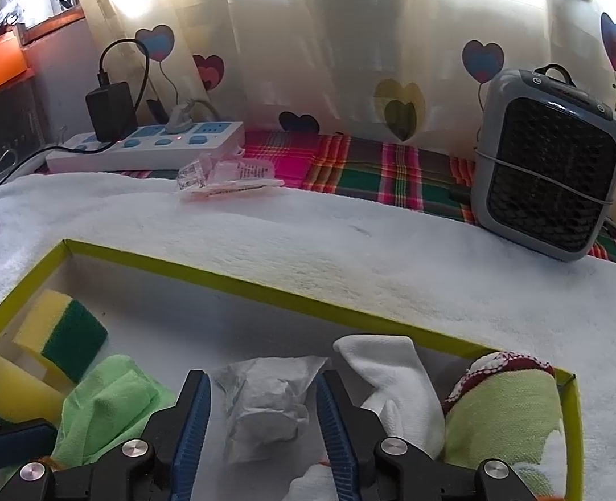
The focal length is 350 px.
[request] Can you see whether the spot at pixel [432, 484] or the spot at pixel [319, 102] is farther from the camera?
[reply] the spot at pixel [319, 102]
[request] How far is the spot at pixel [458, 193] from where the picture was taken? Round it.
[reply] 30cm
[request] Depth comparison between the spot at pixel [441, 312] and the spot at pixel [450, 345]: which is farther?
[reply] the spot at pixel [441, 312]
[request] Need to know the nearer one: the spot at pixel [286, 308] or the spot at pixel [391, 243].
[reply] the spot at pixel [286, 308]
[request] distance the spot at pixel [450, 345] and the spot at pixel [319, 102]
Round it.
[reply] 31cm
